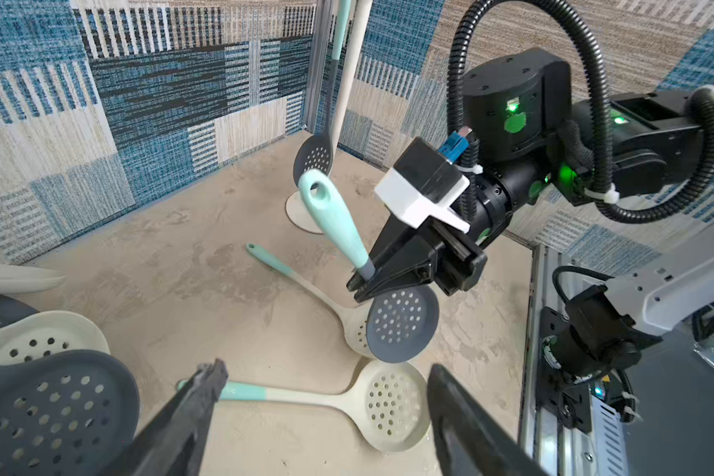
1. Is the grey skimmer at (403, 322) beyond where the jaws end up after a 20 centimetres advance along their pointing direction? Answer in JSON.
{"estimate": false}
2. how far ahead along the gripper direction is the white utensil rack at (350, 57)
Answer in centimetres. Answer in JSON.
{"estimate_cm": 42.4}
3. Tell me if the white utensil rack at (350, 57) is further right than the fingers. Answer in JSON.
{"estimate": true}
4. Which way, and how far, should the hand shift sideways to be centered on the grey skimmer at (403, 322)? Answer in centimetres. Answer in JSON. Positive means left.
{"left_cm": -8.9}
